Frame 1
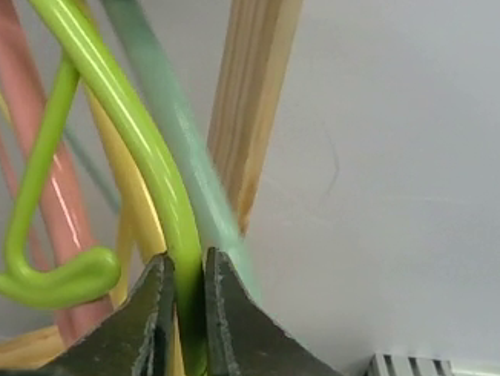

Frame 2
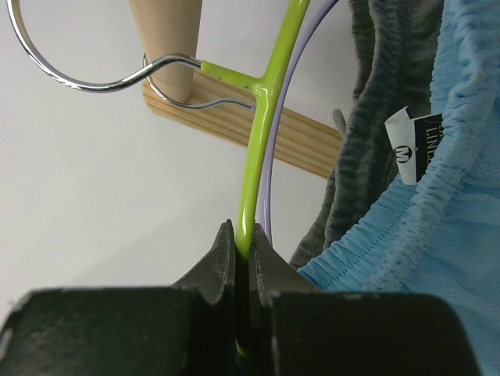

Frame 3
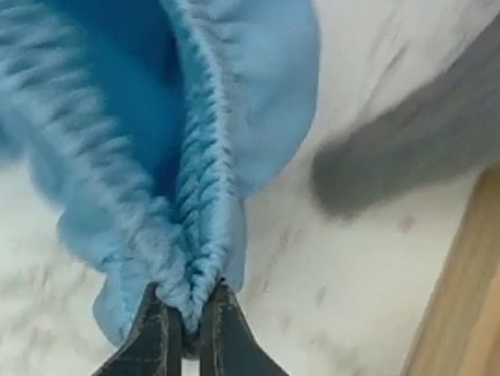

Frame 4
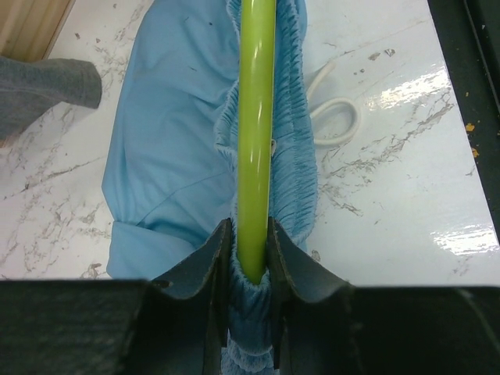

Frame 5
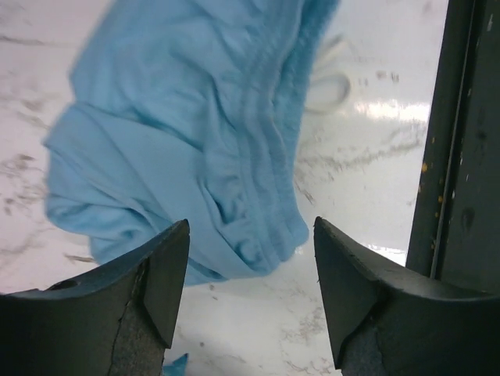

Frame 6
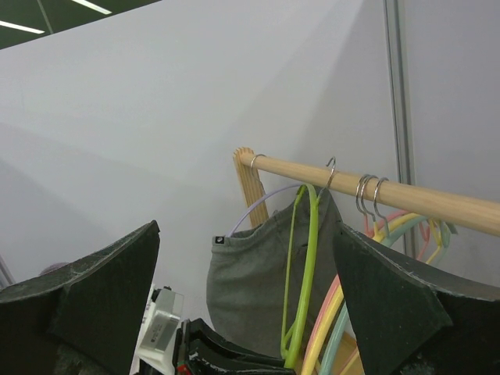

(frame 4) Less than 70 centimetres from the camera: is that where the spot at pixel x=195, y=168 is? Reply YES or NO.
YES
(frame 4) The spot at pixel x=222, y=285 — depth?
7.5 centimetres
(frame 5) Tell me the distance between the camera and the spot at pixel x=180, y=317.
33.0 centimetres
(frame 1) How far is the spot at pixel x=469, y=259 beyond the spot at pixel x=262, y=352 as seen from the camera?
54.4 centimetres
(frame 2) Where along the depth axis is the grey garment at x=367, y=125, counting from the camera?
20.2 centimetres
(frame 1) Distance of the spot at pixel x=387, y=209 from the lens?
59.0 centimetres
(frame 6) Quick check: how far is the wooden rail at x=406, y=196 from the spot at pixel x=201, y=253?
66.9 centimetres
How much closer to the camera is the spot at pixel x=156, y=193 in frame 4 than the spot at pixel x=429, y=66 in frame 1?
19.3 centimetres
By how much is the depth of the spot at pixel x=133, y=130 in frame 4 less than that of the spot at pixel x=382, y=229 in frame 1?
28.7 centimetres
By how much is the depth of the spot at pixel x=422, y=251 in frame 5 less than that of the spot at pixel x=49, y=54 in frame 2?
5.2 centimetres
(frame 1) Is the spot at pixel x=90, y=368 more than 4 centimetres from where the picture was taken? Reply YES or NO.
YES
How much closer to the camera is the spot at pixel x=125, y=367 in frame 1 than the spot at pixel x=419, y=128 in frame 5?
19.6 centimetres
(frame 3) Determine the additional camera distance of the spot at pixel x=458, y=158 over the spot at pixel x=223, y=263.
20.7 centimetres
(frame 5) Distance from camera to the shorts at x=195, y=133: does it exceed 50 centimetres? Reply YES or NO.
NO
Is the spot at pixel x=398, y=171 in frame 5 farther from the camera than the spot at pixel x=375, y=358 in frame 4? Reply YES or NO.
YES
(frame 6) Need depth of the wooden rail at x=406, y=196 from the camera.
30.7 centimetres
